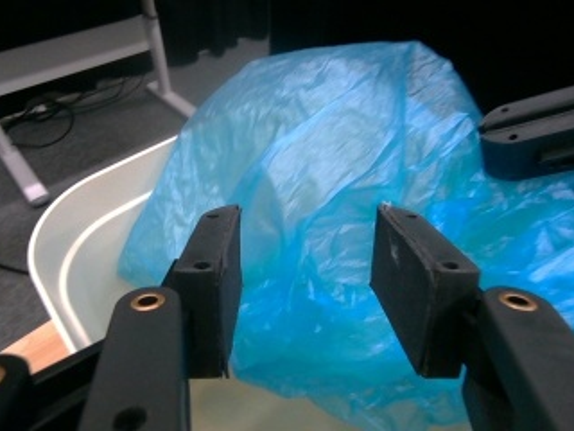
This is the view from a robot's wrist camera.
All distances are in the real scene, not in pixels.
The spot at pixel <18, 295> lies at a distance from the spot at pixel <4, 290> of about 5.4 cm.
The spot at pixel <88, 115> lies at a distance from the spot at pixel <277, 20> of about 101.4 cm.
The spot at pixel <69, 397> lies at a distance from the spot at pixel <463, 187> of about 16.2 cm.
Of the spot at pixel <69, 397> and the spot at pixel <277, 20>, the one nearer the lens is the spot at pixel <69, 397>.
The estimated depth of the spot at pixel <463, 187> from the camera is 17.1 cm.
